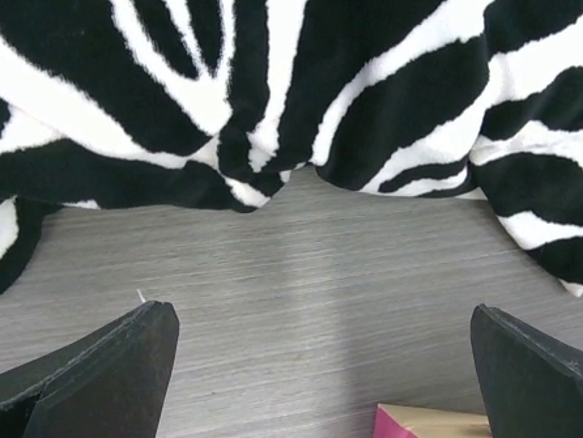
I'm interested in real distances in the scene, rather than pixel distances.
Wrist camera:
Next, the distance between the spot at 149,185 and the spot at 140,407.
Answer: 8.0 inches
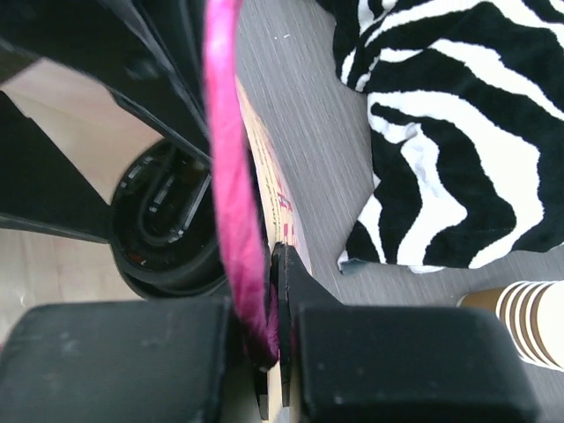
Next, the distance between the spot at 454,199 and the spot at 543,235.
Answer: 4.2 inches
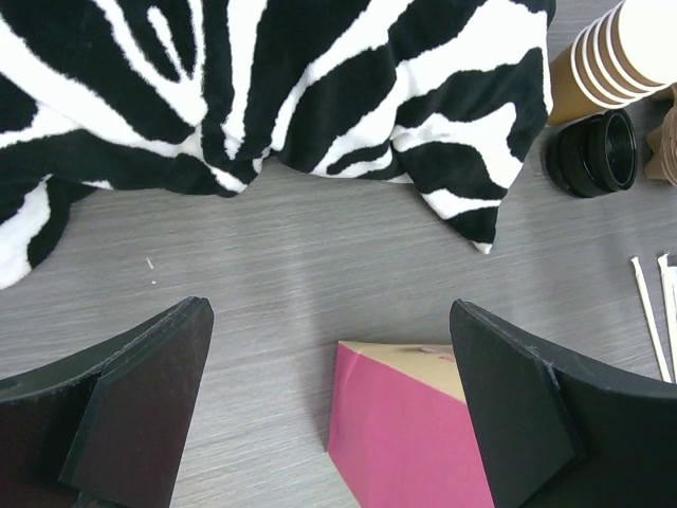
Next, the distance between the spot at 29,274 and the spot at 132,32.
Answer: 9.2 inches
